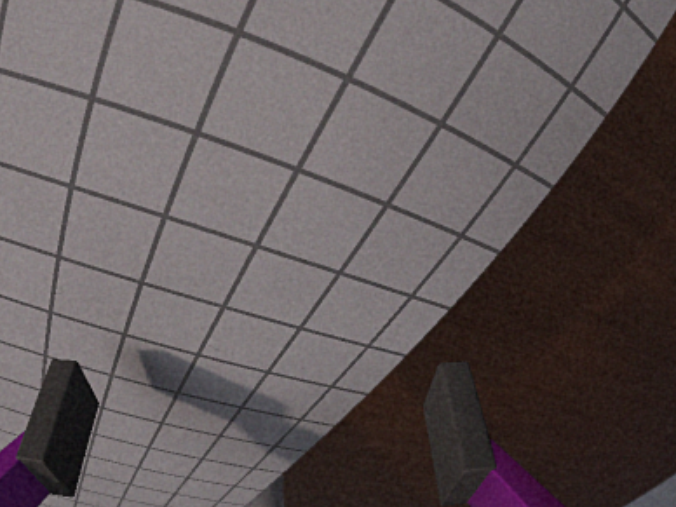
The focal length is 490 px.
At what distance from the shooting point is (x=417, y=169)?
0.380 feet

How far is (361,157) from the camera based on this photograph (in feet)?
0.366

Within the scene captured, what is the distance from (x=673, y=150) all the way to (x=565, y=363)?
0.869 metres

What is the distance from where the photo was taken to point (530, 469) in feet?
7.587

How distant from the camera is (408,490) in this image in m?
2.232

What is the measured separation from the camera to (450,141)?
0.112m

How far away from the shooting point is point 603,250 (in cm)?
128.5

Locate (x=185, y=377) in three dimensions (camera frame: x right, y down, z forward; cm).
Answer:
(-5.1, 4.3, 15.8)

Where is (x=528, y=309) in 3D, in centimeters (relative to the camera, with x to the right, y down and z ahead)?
(58.0, 16.5, 140.3)

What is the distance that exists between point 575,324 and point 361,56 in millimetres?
1634

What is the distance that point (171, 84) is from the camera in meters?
0.094

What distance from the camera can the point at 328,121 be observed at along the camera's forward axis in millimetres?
105

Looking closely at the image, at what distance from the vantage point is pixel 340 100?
102mm

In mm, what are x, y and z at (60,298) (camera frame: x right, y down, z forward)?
(-82, 14, 128)

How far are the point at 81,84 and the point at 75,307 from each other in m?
0.071
